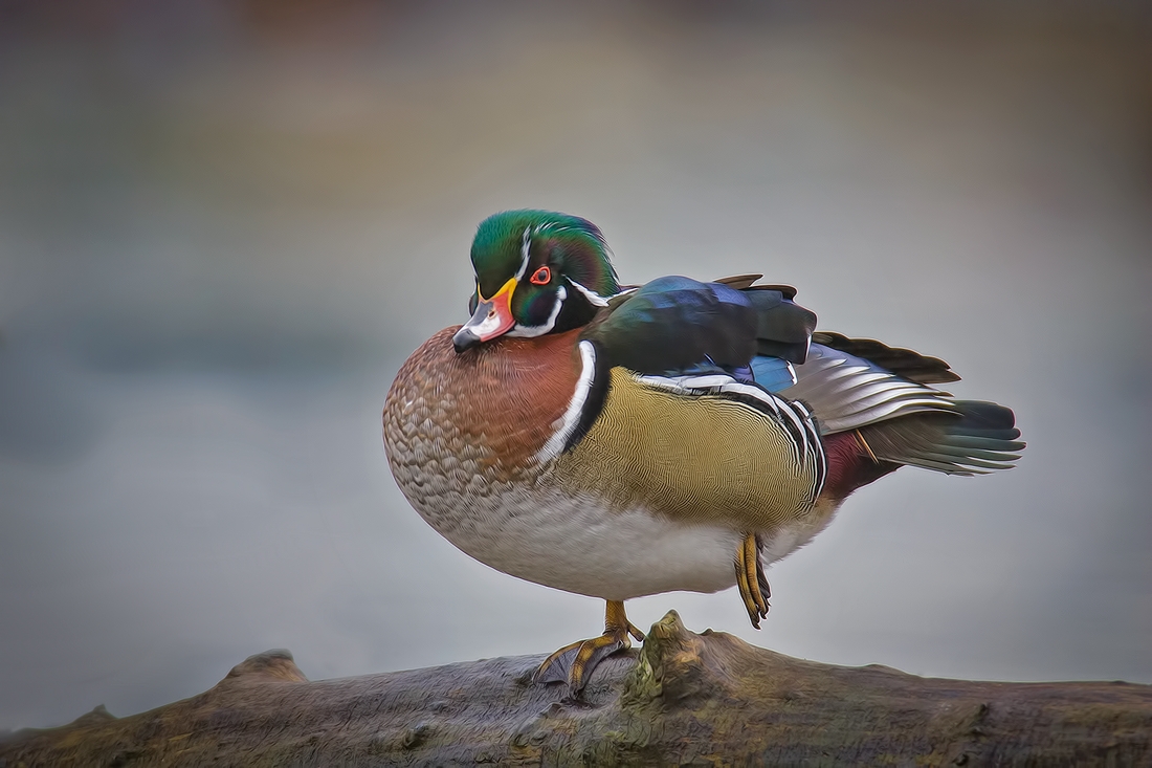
To fit around the male wood duck @ [651, 426], the fingers should spread 8 inches.
In camera coordinates, the male wood duck @ [651, 426] has a depth of 35 inches.
